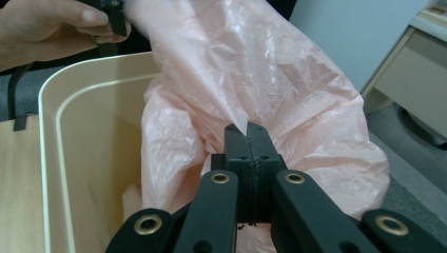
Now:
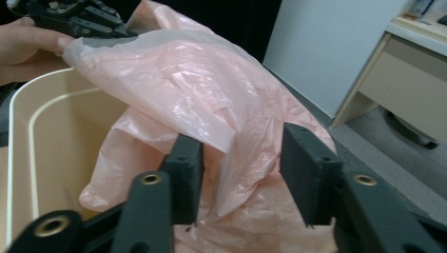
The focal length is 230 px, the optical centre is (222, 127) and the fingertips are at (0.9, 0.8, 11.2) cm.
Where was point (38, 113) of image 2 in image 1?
[64, 105]
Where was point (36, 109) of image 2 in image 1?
[62, 100]
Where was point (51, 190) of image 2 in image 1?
[78, 187]
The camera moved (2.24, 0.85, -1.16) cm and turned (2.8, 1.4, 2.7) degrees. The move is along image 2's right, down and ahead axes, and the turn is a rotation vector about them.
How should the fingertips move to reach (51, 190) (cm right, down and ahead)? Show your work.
In image 1: (78, 187)
Lens distortion: small
Without the rotation = (78, 187) rotated by (-2.8, -1.4, -2.7) degrees = (71, 207)
Shift in x = 71 - 51 = 20 px
Pixels from centre = 71 - 222 = -151 px
Depth = (focal length * move right - pixels from centre * move ahead) / shift = (230 * 2.24 - (-151) * (-1.16)) / 20 = (515.2 - 175.16) / 20 = 340.04 / 20 = 17.0 cm
Right of the camera ≈ -12.8 cm
Down from the camera ≈ 4.7 cm
Offset = (right, down, depth) - fingertips = (-12.8, 4.7, 17.0) - (0.9, 0.8, 11.2) = (-13.7, 3.9, 5.8) cm
Would the fingertips close on that exact spot? no
